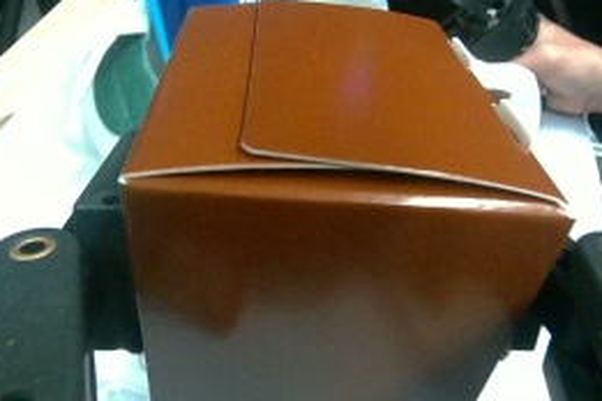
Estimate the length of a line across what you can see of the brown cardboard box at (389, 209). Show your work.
Real size ≈ 5.5 cm
Edge pixels: (125, 209), (563, 209)
Apparent size = 563 − 125 = 438 px
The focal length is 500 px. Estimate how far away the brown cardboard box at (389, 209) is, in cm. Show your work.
Distance = focal length × real size / apparent size = 500 × 5.5 / 438 = 6.3 cm
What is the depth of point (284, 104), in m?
0.075
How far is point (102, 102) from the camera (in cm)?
25.5
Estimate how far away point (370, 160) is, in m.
0.065
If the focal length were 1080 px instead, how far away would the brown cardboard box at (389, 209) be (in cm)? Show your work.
Distance = focal length × real size / apparent size = 1080 × 5.5 / 438 = 13.6 cm
